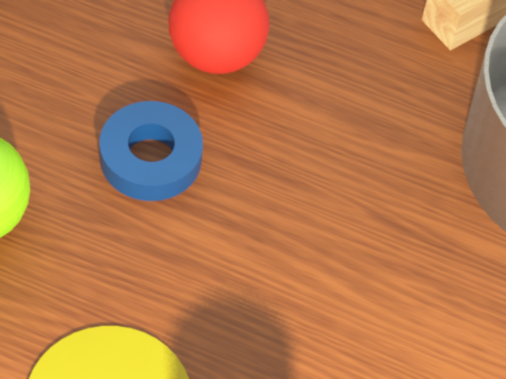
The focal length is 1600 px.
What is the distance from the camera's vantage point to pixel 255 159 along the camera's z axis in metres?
1.111

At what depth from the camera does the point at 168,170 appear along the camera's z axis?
1078mm

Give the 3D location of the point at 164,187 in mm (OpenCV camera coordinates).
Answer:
(-59, -1, 1075)

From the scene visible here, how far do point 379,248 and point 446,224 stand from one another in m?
0.051

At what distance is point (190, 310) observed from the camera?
41.02 inches

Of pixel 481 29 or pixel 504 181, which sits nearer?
pixel 504 181

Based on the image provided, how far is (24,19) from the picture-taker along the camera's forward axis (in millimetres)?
1164

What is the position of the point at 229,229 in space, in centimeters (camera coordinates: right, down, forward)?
(-1.6, 2.7, 107.8)

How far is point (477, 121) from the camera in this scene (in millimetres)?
1071

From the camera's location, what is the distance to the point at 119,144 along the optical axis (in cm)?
108.7

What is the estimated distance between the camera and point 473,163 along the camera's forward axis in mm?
1092

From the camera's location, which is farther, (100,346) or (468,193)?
(468,193)

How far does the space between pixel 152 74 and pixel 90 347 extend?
22.5cm

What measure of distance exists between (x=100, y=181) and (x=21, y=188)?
0.261 ft

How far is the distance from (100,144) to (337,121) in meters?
0.172

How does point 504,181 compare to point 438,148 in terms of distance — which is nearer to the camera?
point 504,181

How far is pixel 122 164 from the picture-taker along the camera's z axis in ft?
3.536

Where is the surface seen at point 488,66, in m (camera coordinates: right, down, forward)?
(0.155, -0.081, 1.050)

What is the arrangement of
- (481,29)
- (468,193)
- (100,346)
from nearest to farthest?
1. (100,346)
2. (468,193)
3. (481,29)

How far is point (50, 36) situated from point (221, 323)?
0.263 meters

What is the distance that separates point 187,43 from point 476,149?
0.212 metres

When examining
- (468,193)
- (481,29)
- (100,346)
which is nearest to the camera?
(100,346)

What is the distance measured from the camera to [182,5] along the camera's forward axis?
1.110 metres
